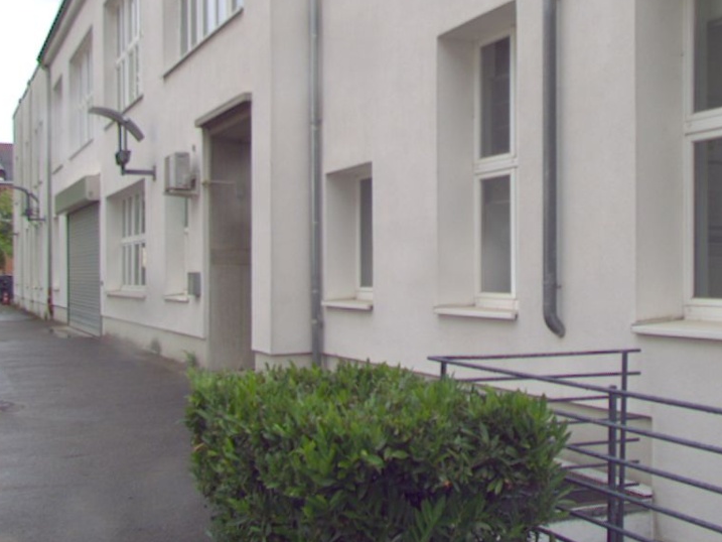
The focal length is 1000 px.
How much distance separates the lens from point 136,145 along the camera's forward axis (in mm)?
19208

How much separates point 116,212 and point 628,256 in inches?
714

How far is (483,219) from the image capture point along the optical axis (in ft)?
29.8

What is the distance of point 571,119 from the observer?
7.00 meters

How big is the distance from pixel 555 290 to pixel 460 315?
1576mm

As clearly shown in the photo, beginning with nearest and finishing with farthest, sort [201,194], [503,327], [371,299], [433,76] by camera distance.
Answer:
[503,327]
[433,76]
[371,299]
[201,194]

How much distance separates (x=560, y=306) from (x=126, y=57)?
1648 cm

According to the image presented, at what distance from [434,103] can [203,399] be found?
14.7 ft

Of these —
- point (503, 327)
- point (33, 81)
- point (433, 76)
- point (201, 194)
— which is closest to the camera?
point (503, 327)

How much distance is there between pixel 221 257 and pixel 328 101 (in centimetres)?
381

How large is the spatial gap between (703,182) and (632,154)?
1.63 ft

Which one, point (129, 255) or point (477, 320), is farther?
point (129, 255)

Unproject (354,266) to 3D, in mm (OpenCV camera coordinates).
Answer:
(-56, -50, 11576)

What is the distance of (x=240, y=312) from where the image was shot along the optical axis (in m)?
14.5

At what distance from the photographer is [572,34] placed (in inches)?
277

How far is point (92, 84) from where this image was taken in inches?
1028

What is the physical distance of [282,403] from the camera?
11152 mm

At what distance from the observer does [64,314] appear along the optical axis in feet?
100.0

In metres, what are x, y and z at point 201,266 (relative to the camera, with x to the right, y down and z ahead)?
(-2.27, -0.06, 14.47)

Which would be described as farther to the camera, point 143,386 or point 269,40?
point 143,386

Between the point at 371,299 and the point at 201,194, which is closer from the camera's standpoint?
the point at 371,299

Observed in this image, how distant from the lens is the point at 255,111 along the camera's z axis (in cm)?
1206

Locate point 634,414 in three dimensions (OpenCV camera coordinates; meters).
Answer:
(1.76, 0.89, 6.39)
